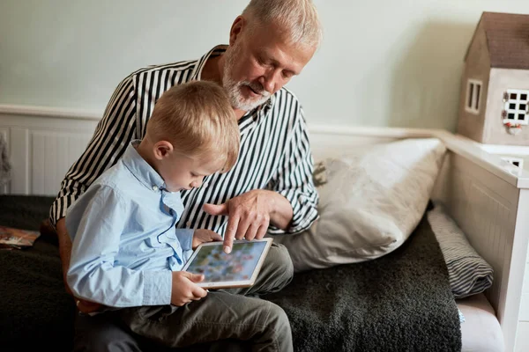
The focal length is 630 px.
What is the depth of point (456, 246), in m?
1.633
